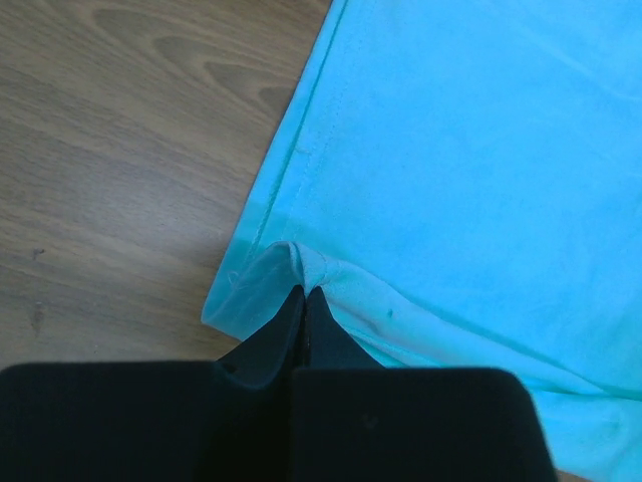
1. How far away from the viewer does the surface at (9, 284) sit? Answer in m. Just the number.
0.157
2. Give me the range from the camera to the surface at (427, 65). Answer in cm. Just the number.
22.0
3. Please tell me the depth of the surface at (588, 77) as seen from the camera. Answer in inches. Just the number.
10.1
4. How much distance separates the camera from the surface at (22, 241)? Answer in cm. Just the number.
15.9
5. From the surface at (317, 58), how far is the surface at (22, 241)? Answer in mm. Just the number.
158
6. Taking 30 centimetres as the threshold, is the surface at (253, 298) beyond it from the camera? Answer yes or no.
No.
